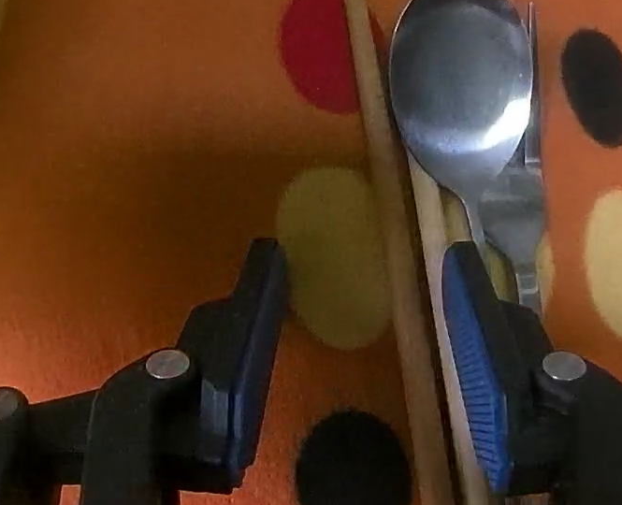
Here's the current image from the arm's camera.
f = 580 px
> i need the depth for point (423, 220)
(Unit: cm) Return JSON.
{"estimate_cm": 13.3}
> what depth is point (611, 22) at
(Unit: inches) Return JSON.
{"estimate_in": 6.0}
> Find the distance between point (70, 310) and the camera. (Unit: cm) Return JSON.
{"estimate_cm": 12.4}
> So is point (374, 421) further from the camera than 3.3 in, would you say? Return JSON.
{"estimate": true}
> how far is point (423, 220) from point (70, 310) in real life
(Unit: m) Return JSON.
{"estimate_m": 0.084}
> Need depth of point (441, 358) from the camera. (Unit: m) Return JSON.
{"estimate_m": 0.131}
